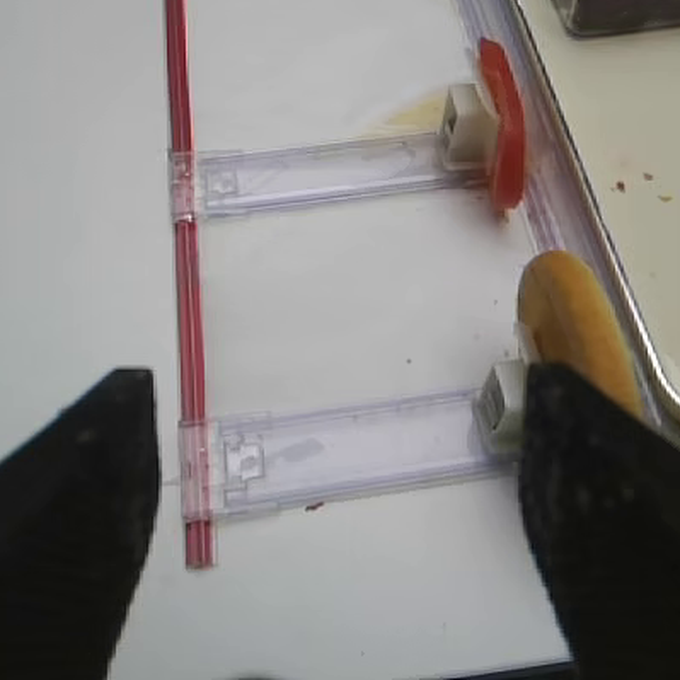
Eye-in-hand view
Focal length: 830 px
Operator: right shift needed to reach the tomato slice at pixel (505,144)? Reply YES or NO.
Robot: YES.
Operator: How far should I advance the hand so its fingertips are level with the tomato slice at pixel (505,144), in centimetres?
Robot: 24.0 centimetres.
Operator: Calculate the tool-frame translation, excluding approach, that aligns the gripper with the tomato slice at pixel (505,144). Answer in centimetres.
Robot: 7.3 centimetres to the right, 2.4 centimetres down.
